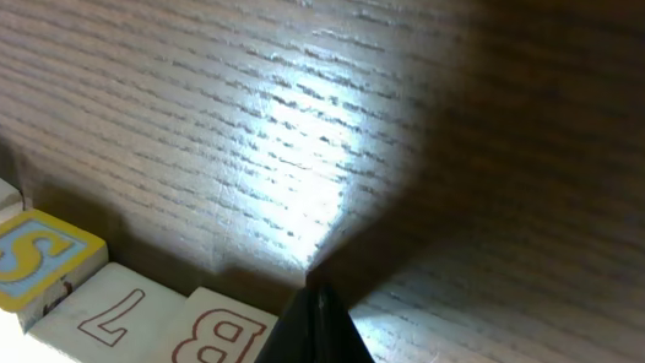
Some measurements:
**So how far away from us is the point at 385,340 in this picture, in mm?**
95 millimetres

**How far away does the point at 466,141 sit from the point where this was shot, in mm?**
68 millimetres

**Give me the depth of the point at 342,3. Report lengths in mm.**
64 millimetres

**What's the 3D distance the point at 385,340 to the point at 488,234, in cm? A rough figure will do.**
4 centimetres

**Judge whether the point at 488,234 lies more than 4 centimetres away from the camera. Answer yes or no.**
yes

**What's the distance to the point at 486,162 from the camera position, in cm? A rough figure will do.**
7 centimetres

